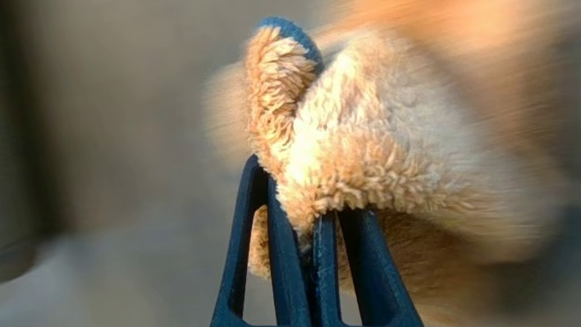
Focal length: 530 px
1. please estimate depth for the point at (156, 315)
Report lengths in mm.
Approx. 371mm
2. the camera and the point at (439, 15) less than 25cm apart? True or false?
True
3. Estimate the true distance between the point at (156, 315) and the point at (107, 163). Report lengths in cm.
Approx. 12.0cm
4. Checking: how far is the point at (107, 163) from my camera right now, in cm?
Approx. 32.7cm
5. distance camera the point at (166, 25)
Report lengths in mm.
Approx. 234mm
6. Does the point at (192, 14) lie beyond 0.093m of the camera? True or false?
True
